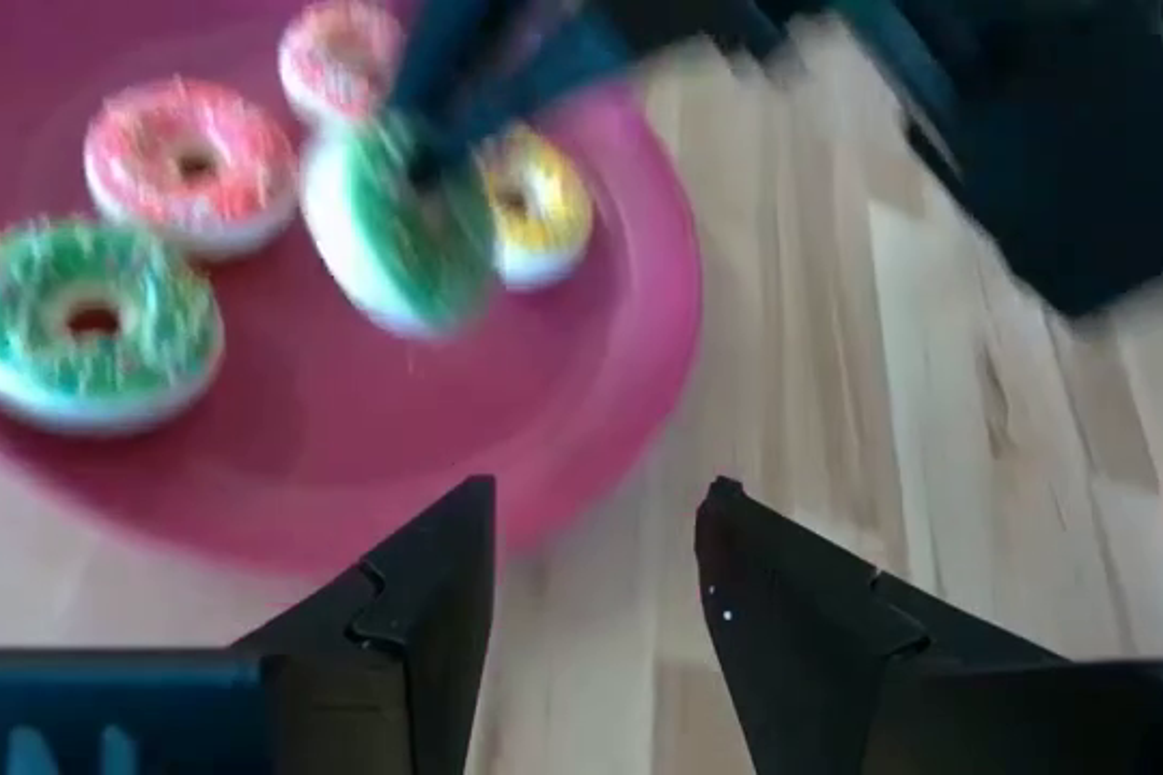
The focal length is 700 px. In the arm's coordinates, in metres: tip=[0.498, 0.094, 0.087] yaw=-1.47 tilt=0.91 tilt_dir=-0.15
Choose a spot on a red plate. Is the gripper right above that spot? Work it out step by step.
Red plate: at (352, 418)
Going straight down, the gripper lands at: (498, 618)
Gap right in the picture ≈ -0.041 m
Gap up in the picture ≈ 0.045 m
Picture right, in the arm's axes = (cos(yaw), sin(yaw)) = (cos(-1.47), sin(-1.47)) = (0.101, -0.995)
Picture up, in the arm's axes = (-sin(yaw), cos(yaw)) = (0.995, 0.101)
Move = gap right × picture right + gap up × picture up = -0.041 × (0.101, -0.995) + 0.045 × (0.995, 0.101) = (0.041, 0.045) m
Target = tip + move = (0.498, 0.094) + (0.041, 0.045) = (0.539, 0.139) m
Distance to move = √(0.041² + 0.045²) = 0.061 m
Lined up (within 0.02 m)? 0.061 ≥ 0.02, so no
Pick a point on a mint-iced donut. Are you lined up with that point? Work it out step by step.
Mint-iced donut: at (82, 313)
Going straight down, the gripper lands at: (498, 618)
Gap right in the picture ≈ -0.101 m
Gap up in the picture ≈ 0.052 m
Picture right, in the arm's axes = (cos(yaw), sin(yaw)) = (cos(-1.47), sin(-1.47)) = (0.101, -0.995)
Picture up, in the arm's axes = (-sin(yaw), cos(yaw)) = (0.995, 0.101)
Move = gap right × picture right + gap up × picture up = -0.101 × (0.101, -0.995) + 0.052 × (0.995, 0.101) = (0.042, 0.106) m
Target = tip + move = (0.498, 0.094) + (0.042, 0.106) = (0.540, 0.200) m
Distance to move = √(0.042² + 0.106²) = 0.114 m
Lined up (within 0.02 m)? 0.114 ≥ 0.02, so no
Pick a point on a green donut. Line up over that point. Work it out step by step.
Green donut: at (427, 233)
Going straight down, the gripper lands at: (498, 618)
Gap right in the picture ≈ -0.033 m
Gap up in the picture ≈ 0.056 m
Picture right, in the arm's axes = (cos(yaw), sin(yaw)) = (cos(-1.47), sin(-1.47)) = (0.101, -0.995)
Picture up, in the arm's axes = (-sin(yaw), cos(yaw)) = (0.995, 0.101)
Move = gap right × picture right + gap up × picture up = -0.033 × (0.101, -0.995) + 0.056 × (0.995, 0.101) = (0.052, 0.038) m
Target = tip + move = (0.498, 0.094) + (0.052, 0.038) = (0.550, 0.132) m
Distance to move = √(0.052² + 0.038²) = 0.064 m
Lined up to begin with (within 0.02 m)? 0.064 ≥ 0.02, so no
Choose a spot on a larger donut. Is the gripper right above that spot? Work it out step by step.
Larger donut: at (188, 151)
Going straight down, the gripper lands at: (498, 618)
Gap right in the picture ≈ -0.092 m
Gap up in the picture ≈ 0.105 m
Picture right, in the arm's axes = (cos(yaw), sin(yaw)) = (cos(-1.47), sin(-1.47)) = (0.101, -0.995)
Picture up, in the arm's axes = (-sin(yaw), cos(yaw)) = (0.995, 0.101)
Move = gap right × picture right + gap up × picture up = -0.092 × (0.101, -0.995) + 0.105 × (0.995, 0.101) = (0.095, 0.102) m
Target = tip + move = (0.498, 0.094) + (0.095, 0.102) = (0.593, 0.196) m
Distance to move = √(0.095² + 0.102²) = 0.139 m
Lined up (within 0.02 m)? 0.139 ≥ 0.02, so no
